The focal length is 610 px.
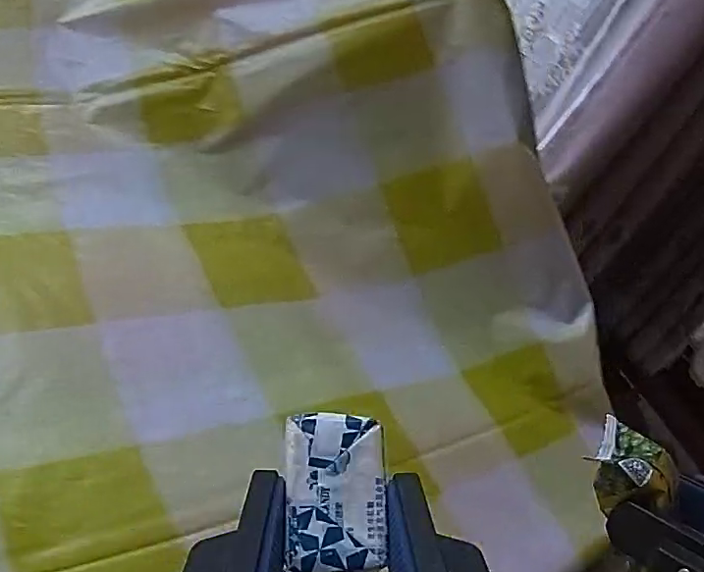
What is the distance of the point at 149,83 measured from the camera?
12.54 inches

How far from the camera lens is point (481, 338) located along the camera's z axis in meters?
0.32

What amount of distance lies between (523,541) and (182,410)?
6.10 inches

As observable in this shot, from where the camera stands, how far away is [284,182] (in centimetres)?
32.0

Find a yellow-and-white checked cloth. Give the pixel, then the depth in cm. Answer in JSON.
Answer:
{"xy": [48, 146], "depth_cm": 27.5}

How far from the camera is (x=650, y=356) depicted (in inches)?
62.40

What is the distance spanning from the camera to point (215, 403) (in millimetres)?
221

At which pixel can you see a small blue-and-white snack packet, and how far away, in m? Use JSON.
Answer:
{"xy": [333, 490], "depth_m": 0.112}

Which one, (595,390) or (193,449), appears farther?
(595,390)

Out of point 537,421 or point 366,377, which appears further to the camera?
point 537,421

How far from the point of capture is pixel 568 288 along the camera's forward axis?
0.33 m

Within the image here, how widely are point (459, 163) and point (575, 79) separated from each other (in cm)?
93.2

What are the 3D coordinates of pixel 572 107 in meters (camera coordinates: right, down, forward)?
(0.423, -0.347, 1.079)

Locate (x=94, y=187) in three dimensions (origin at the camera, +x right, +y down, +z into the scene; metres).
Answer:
(-0.123, -0.049, 0.272)

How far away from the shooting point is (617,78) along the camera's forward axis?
3.174 ft

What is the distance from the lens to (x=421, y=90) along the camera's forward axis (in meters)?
0.33

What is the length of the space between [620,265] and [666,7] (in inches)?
33.71

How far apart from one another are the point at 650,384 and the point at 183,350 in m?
1.85
